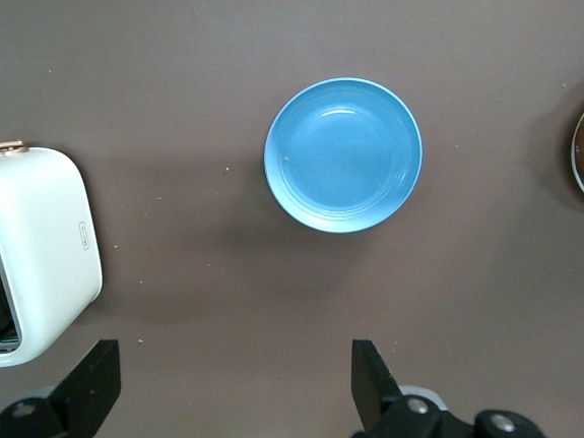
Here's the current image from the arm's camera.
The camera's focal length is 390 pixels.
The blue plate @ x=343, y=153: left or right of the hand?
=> right
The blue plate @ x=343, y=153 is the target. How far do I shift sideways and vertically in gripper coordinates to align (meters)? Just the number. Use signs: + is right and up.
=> [0.116, 0.089]
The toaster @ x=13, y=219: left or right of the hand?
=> left
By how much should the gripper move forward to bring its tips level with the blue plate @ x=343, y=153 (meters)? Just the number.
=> 0.359
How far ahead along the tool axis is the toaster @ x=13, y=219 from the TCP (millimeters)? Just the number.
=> 230
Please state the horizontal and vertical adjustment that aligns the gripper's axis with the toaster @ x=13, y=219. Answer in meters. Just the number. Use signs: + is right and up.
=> [-0.240, 0.021]
